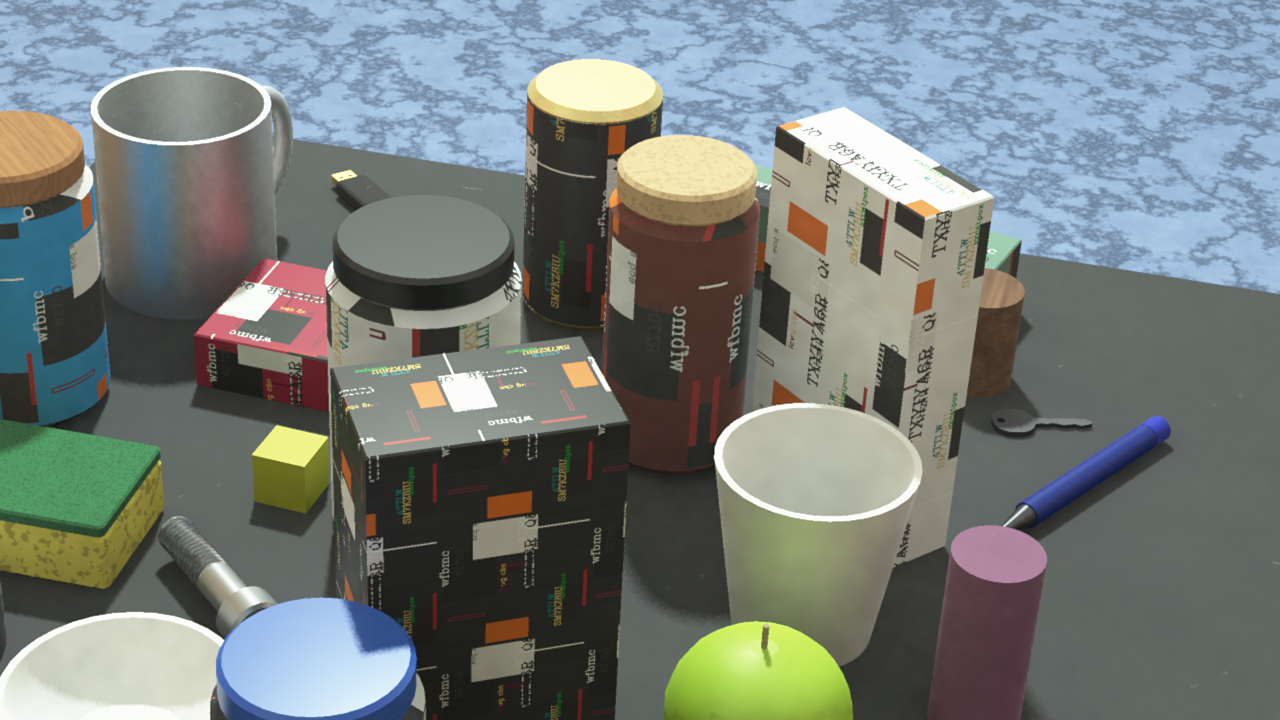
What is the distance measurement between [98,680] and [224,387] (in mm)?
227

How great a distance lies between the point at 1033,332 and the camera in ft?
3.941

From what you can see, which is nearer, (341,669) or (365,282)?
(341,669)

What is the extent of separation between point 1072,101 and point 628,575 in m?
2.730

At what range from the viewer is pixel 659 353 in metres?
1.038

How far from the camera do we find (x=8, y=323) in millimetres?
1047

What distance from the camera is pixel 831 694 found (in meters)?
0.867

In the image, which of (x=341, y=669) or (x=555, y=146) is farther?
(x=555, y=146)

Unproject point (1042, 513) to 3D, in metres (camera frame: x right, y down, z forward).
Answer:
(0.179, 0.068, 1.051)

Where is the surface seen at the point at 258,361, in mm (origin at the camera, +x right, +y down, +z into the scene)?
(-179, 1, 1105)

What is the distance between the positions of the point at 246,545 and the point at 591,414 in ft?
0.818

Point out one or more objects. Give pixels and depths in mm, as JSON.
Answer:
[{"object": "cube", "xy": [290, 469], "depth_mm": 1030}, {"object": "jar", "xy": [680, 296], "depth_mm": 1021}]

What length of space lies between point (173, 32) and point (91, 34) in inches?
4.92

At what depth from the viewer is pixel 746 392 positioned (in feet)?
3.742

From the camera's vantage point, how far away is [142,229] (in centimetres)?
114.9

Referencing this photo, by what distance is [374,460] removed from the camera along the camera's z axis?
0.803m

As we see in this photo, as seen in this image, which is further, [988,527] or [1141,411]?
[1141,411]

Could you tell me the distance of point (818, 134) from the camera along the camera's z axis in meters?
0.988
